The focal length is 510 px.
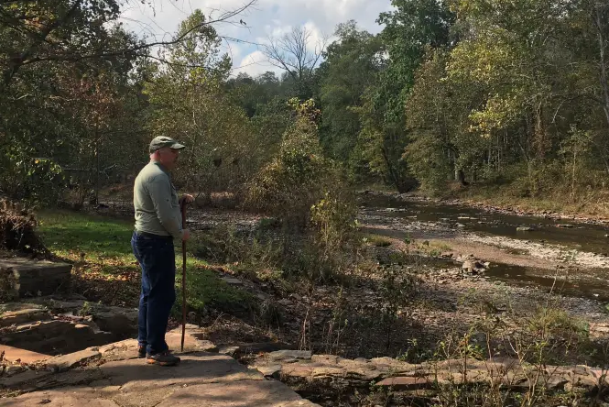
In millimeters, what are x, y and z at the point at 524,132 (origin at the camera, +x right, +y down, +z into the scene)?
(15412, -4977, 34979)

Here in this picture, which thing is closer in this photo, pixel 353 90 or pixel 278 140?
pixel 278 140

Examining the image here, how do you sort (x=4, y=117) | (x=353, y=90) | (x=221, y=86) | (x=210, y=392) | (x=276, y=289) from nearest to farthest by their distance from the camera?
(x=210, y=392)
(x=4, y=117)
(x=276, y=289)
(x=221, y=86)
(x=353, y=90)

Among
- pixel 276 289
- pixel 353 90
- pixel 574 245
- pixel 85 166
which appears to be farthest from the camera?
pixel 353 90

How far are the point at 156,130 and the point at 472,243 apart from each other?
14960 millimetres

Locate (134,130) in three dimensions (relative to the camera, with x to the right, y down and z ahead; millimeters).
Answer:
(-7280, -3138, 22502)

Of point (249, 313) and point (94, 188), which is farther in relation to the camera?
point (94, 188)

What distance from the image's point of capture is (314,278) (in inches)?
422

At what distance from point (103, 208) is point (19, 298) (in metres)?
15.8

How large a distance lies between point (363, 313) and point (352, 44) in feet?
154

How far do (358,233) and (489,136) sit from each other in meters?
20.2

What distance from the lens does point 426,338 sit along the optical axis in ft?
24.7

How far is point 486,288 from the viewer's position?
11.7 m

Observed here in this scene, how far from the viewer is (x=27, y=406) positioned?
3.59 metres

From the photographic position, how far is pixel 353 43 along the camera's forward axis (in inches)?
2042

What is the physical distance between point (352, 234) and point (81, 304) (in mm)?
6221

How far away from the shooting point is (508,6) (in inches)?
1016

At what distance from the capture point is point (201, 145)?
2504cm

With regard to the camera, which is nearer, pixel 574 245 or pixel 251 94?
pixel 574 245

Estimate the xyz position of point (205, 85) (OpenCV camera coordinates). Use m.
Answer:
(-4.88, -5.85, 25.71)

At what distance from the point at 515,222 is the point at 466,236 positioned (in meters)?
4.69

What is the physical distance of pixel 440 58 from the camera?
34533 millimetres

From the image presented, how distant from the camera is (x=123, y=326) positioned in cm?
585
